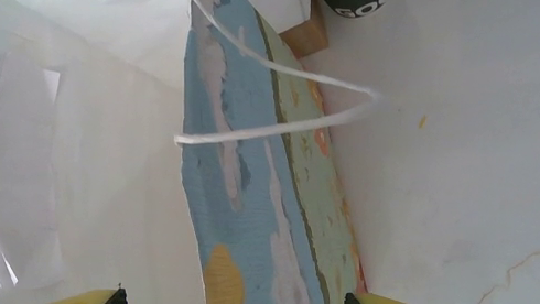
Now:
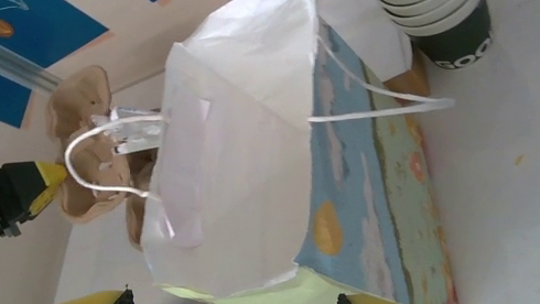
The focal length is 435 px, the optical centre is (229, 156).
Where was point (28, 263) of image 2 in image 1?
out of view
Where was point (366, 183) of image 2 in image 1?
[273, 181]
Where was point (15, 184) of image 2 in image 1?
out of view
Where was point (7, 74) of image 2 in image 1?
out of view
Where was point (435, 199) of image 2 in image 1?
[338, 168]
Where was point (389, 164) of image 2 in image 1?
[295, 144]
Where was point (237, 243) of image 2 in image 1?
[114, 258]
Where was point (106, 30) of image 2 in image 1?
out of view
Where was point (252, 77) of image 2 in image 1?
[118, 34]
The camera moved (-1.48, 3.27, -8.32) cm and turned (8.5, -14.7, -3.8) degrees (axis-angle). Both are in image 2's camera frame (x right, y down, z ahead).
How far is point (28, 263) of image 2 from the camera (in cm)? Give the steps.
In image 1: out of view, so can't triangulate
Estimated depth ~ 89.6 cm
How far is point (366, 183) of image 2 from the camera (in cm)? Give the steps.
In image 1: (273, 181)
Lens distortion: small
Corrected for the turn = (273, 181) rotated by (-8.5, 14.7, 3.8) degrees = (390, 258)
Disparity in y = 258 - 183 = 75 px
Pixels from centre = 258 - 156 = 102 px
Depth = (focal length * move down - pixels from centre * move ahead) / disparity = (435 * 3.27 - 102 * (-8.32)) / 75 = (1422.45 - (-848.64)) / 75 = 2271.09 / 75 = 30.3 cm
